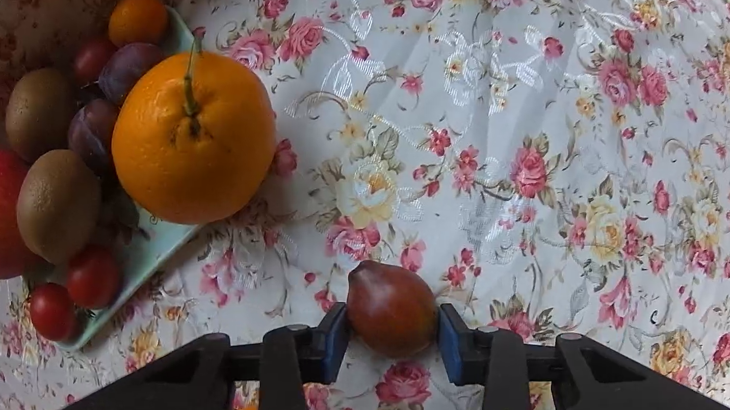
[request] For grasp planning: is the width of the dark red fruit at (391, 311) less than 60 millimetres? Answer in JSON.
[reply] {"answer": true}
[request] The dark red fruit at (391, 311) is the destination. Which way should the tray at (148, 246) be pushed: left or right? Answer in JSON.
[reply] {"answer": "right"}
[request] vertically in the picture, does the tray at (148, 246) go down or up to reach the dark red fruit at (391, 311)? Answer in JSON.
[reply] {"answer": "down"}
